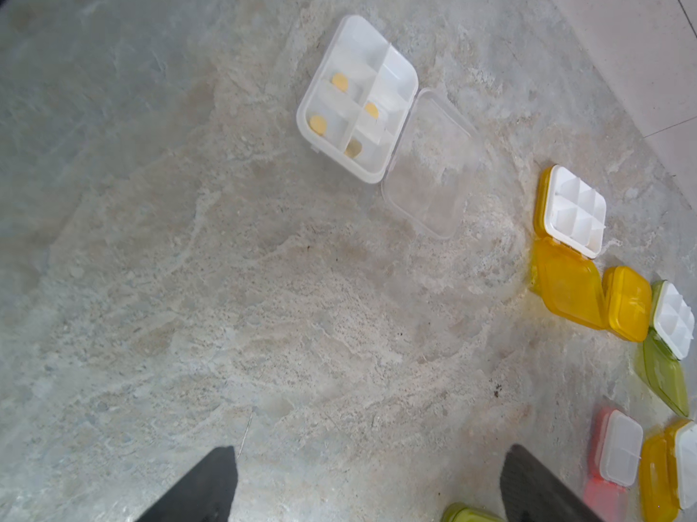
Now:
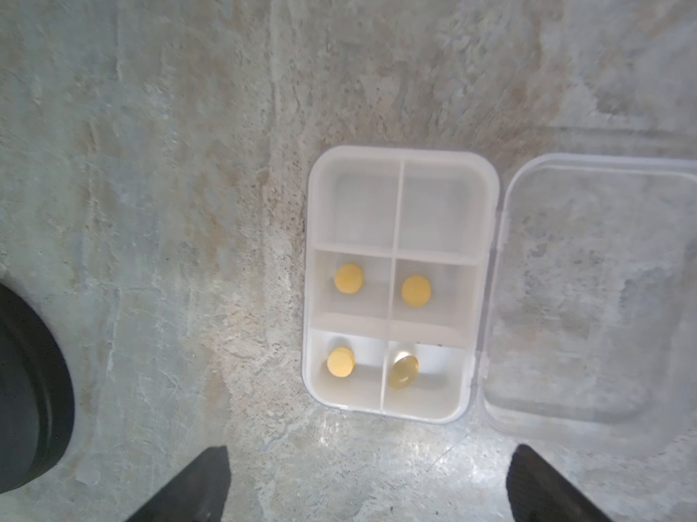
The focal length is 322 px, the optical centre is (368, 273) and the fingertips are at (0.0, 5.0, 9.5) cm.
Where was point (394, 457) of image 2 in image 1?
[322, 210]
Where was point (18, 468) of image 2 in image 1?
out of view
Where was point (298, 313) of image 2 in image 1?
[295, 86]
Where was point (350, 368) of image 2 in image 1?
[322, 132]
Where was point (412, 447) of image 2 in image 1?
[335, 207]
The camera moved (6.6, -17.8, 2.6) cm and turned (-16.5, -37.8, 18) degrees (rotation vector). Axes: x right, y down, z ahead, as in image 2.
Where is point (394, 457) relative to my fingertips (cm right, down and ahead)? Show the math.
Same point in image 1: (322, 210)
Lens distortion: small
Without the rotation = (322, 210) rotated by (16.5, 37.8, -18) degrees = (515, 72)
Shift in y = 72 − 457 = -385 px
Pixels from centre = 72 − 273 = -201 px
Depth = (focal length × move down − pixels from centre × move ahead) / shift = (322 × (-17.8) − (-201) × 2.6) / (-385) = (-5731.6 − (-522.6)) / (-385) = -5209 / (-385) = 13.5 cm
Right of the camera ≈ 1.1 cm
Down from the camera ≈ 7.2 cm
Offset = (right, down, depth) − fingertips = (1.1, 7.2, 13.5) − (0.0, 5.0, 9.5) = (1.1, 2.2, 4.0) cm
Would the fingertips close on that exact spot? no
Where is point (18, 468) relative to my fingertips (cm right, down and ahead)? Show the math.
Same point in image 1: out of view, so can't triangulate
Depth by eye ≈ 15.8 cm
Right of the camera ≈ -17.3 cm
Down from the camera ≈ 8.9 cm
Offset = (right, down, depth) − fingertips = (-17.3, 8.9, 15.8) − (0.0, 5.0, 9.5) = (-17.3, 3.9, 6.3) cm
Would the fingertips close on that exact spot? no
